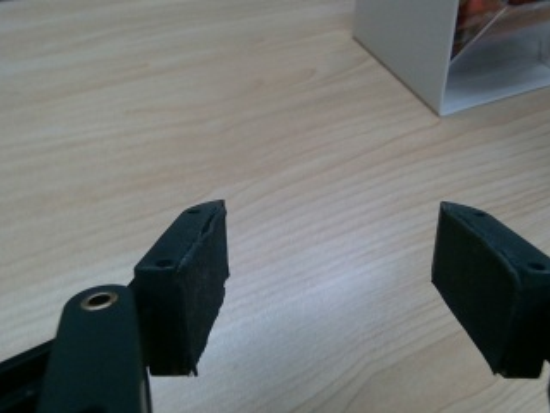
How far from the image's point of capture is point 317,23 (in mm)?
338

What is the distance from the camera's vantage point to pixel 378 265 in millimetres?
176

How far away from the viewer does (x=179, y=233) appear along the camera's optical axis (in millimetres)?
85

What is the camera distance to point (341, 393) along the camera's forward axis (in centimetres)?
14.1

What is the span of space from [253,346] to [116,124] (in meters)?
0.18

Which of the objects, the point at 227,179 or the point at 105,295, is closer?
the point at 105,295

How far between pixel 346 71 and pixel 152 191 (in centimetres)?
17.3

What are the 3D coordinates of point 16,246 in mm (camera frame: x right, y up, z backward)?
(-128, -20, -191)

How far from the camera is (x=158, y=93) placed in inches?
10.71

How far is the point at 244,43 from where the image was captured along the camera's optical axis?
1.036 ft

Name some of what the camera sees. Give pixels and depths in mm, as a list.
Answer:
- white box (411,43): 250 mm

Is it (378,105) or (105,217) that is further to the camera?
(378,105)

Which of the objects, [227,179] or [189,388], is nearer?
[189,388]

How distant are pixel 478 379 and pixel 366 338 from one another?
0.04 meters

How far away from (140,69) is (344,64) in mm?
159

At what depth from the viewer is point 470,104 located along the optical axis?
0.25m

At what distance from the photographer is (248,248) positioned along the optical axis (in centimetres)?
18.5

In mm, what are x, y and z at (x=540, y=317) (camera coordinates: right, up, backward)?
(50, -21, -67)
